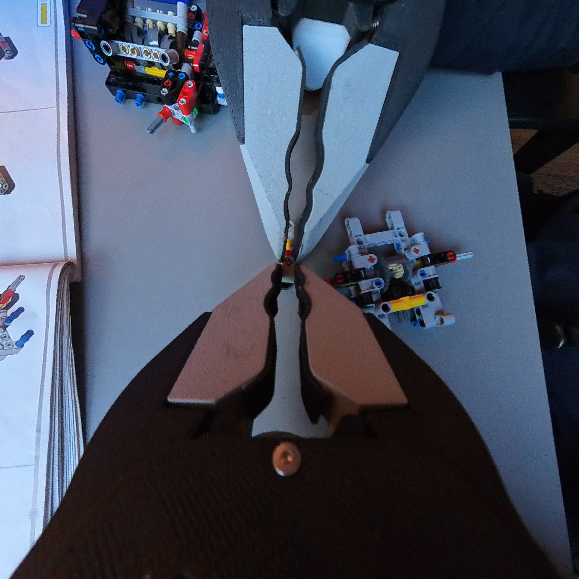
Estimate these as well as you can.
Operator: Judge whether pixel (245, 376) lies more than 1.1 in away from the camera. Reply YES or NO.
Robot: YES
Operator: How far from the camera would you say pixel (116, 550) is? Reply in plain English.
Robot: Seen from the camera, pixel (116, 550) lies at a depth of 1.5 in.
Operator: Please estimate how far pixel (544, 449) lies from pixel (103, 394). Reply in plain English.
Robot: A straight line from pixel (544, 449) to pixel (103, 394) would be 11.7 in long.
Operator: Pixel (578, 180): how much farther than pixel (544, 449)? Reply in plain English.
Robot: Along the depth axis, pixel (578, 180) lies beyond pixel (544, 449) by 35.2 in.
Operator: Checking: how far is pixel (578, 180) from pixel (245, 376)? Reply in plain English.
Robot: From pixel (578, 180) to pixel (245, 376) it is 66.5 in.
Operator: what depth is pixel (230, 103) at
Reply in plain English.
Robot: The camera sees pixel (230, 103) at a depth of 4.2 in.
Operator: Quick check: how far is pixel (230, 103) from pixel (116, 550)? Reply in plain English.
Robot: Pixel (230, 103) and pixel (116, 550) sit about 5.5 in from each other.
